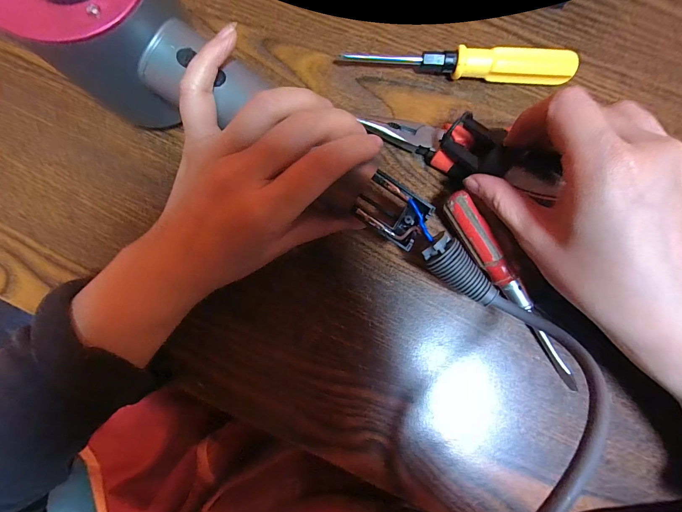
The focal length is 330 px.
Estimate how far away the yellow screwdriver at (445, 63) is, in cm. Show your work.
Edges: (338, 57), (577, 68)
Physical size across the view ≈ 16.5 cm
Apparent size = √((577 - 338)² + (68 - 57)²) = 239 px
Depth = focal length × physical size / apparent size = 330 × 16.5 / 239 = 22.8 cm
